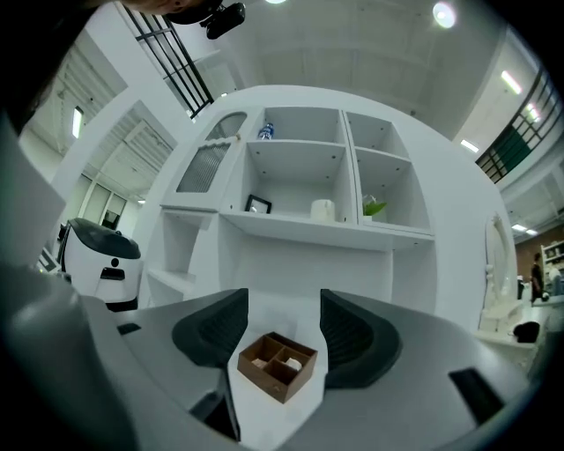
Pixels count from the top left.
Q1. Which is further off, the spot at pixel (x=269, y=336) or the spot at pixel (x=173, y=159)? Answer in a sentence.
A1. Between the spot at pixel (x=269, y=336) and the spot at pixel (x=173, y=159), the more distant from the lens is the spot at pixel (x=173, y=159).

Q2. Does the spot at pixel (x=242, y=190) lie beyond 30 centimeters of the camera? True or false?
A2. True.

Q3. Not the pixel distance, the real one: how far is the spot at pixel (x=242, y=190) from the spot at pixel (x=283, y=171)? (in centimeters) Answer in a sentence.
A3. In the real scene, the spot at pixel (x=242, y=190) and the spot at pixel (x=283, y=171) are separated by 22.7 centimeters, point to point.

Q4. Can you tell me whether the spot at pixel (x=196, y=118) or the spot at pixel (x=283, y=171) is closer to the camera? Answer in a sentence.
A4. Of the spot at pixel (x=196, y=118) and the spot at pixel (x=283, y=171), the one in front from the camera's view is the spot at pixel (x=283, y=171).

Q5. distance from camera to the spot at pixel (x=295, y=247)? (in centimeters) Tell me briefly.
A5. The spot at pixel (x=295, y=247) sits 59.7 centimeters from the camera.

